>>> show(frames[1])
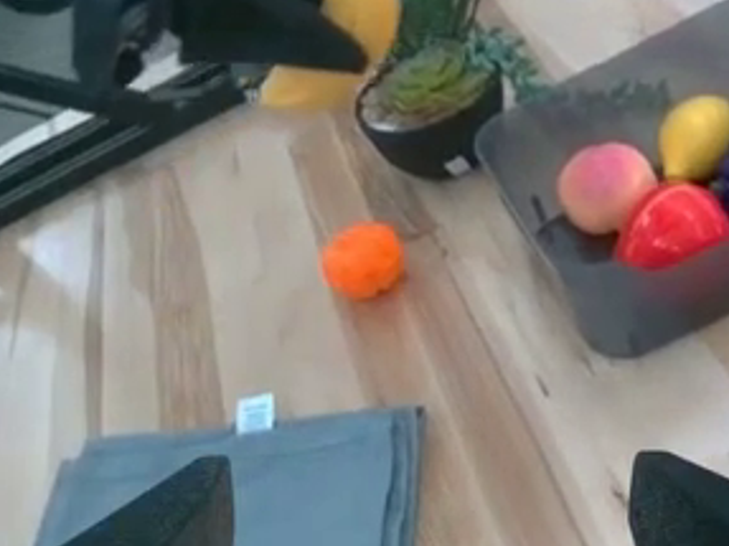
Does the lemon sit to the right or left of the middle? right
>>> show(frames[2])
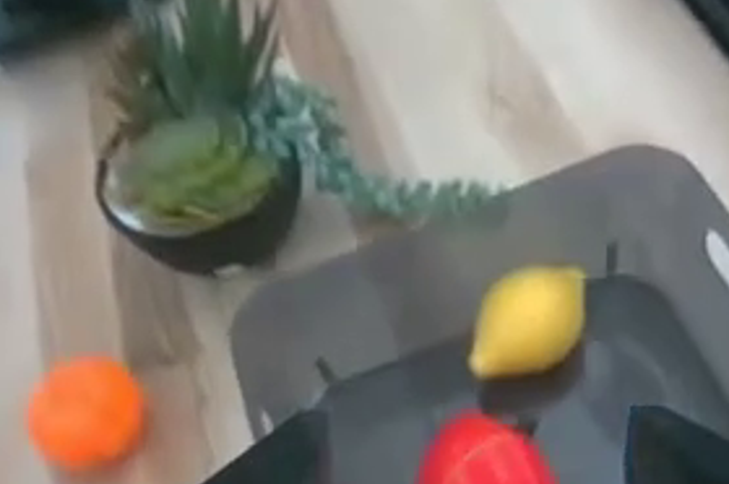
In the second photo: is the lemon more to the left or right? right
